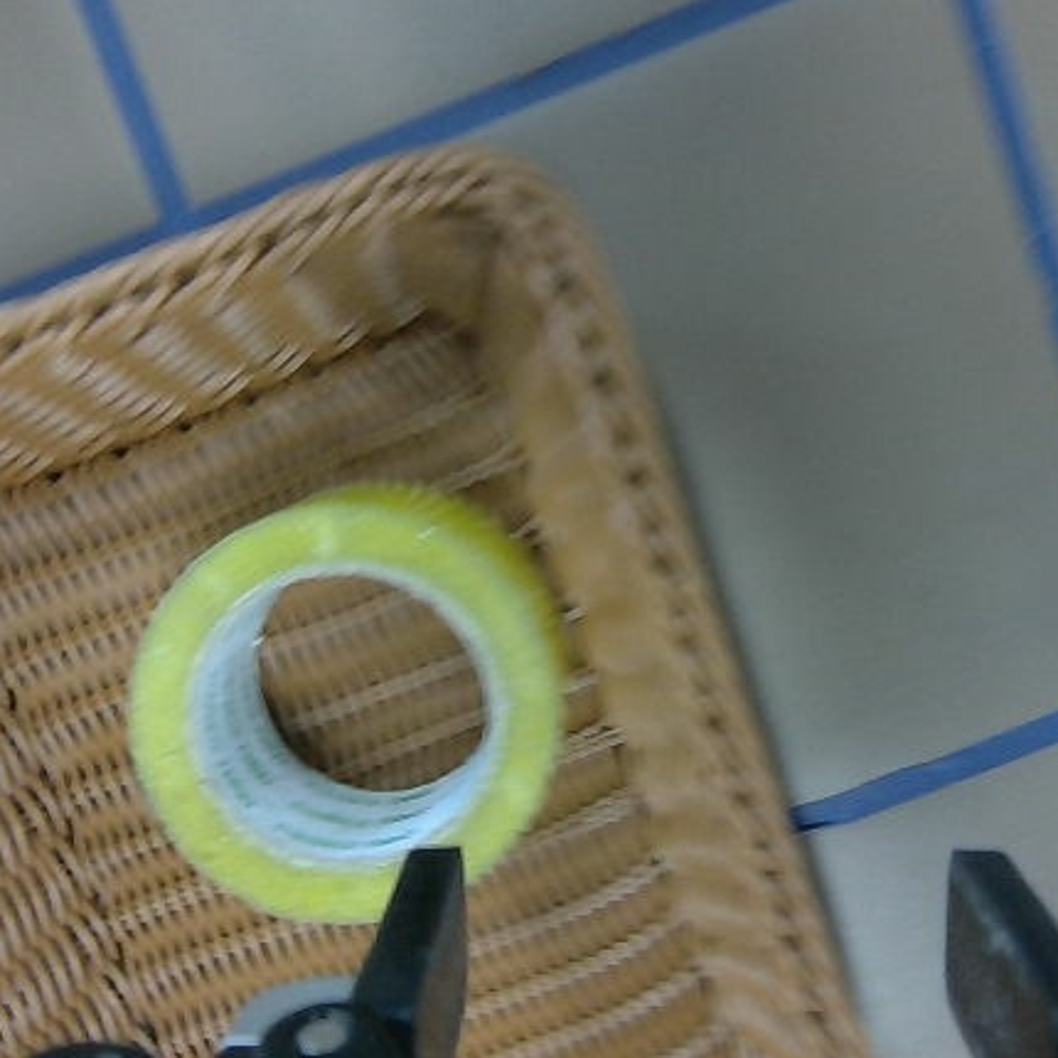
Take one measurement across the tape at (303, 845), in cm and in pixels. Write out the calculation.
Real size ~ 12.1 cm
Opposite edges: (146, 788), (557, 623)
Apparent size = sqrt((557 - 146)**2 + (788 - 623)**2) = 443 px
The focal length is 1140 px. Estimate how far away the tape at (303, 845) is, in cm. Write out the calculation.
Distance = focal length * real size / apparent size = 1140 * 12.1 / 443 = 31.1 cm
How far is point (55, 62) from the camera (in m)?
0.367
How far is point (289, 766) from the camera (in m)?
0.349
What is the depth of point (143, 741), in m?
0.309
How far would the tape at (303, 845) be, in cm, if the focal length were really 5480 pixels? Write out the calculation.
Distance = focal length * real size / apparent size = 5480 * 12.1 / 443 = 149.7 cm
